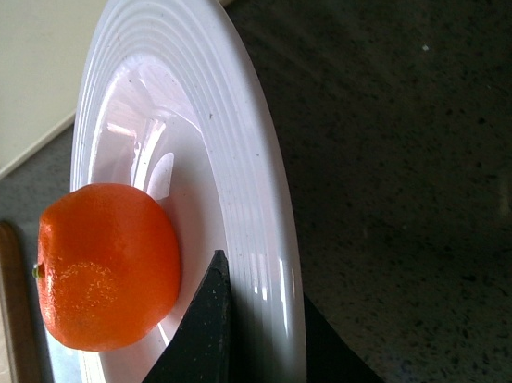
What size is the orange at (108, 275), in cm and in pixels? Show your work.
Actual size ≈ 6.7 cm
Edge pixels: (91, 184), (122, 346)
Size in pixels = √((122 − 91)² + (346 − 184)²) = 165 px
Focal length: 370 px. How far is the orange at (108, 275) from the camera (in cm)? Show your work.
Distance from the camera = focal length × actual size ÷ size in pixels = 370 × 6.7 ÷ 165 = 15.0 cm
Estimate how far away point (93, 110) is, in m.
0.193
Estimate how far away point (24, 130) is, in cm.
31.6
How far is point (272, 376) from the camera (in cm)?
6.8
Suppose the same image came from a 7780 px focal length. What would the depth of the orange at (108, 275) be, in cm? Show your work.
Distance from the camera = focal length × actual size ÷ size in pixels = 7780 × 6.7 ÷ 165 = 315.9 cm
